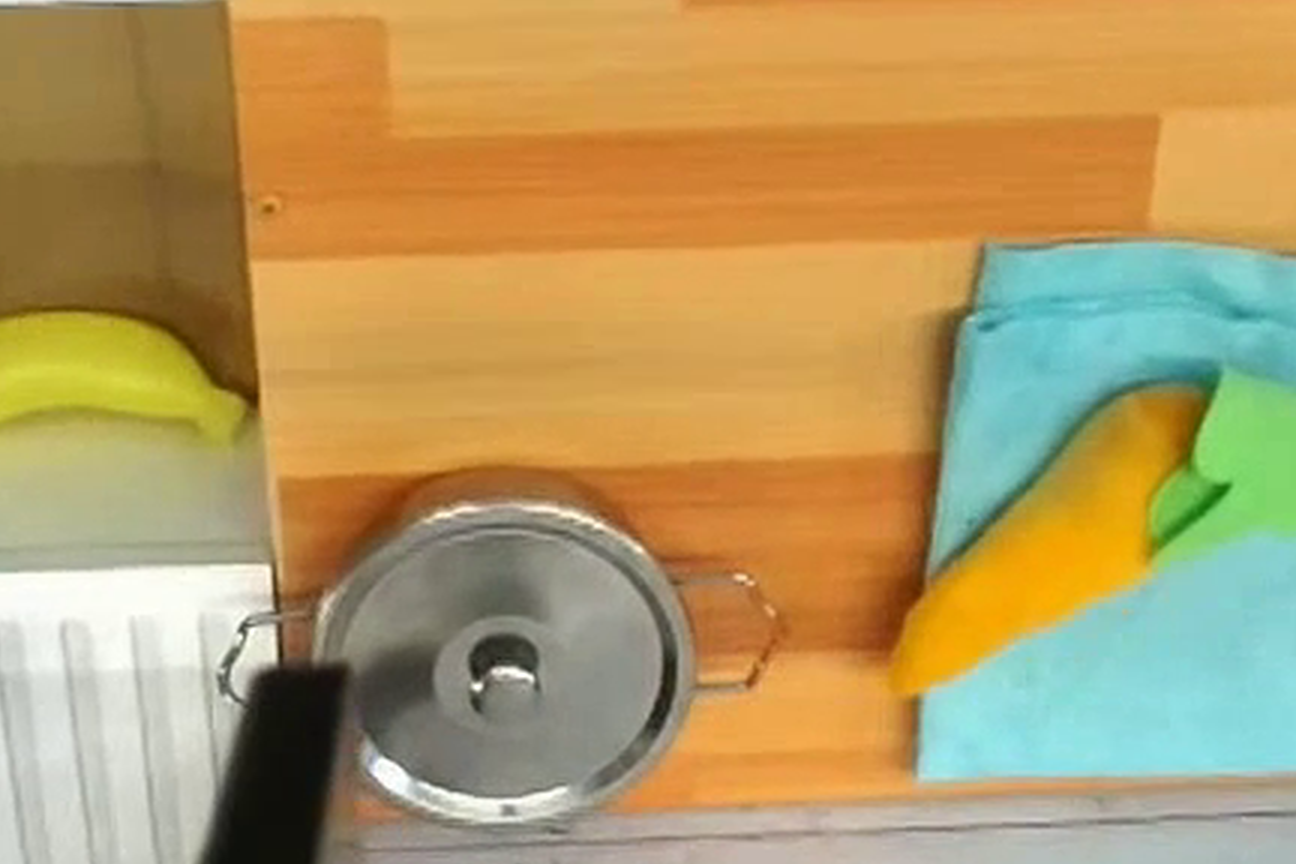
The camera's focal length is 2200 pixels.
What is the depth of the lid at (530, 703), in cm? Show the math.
Real size ≈ 8.6 cm
Opposite edges: (456, 508), (572, 814)
Size in the image = √((572 - 456)² + (814 - 508)²) = 327 px
Depth = focal length × real size / size in the image = 2200 × 8.6 / 327 = 57.9 cm
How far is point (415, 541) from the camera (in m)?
0.550
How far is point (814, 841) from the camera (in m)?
0.609
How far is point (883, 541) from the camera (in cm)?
58.6
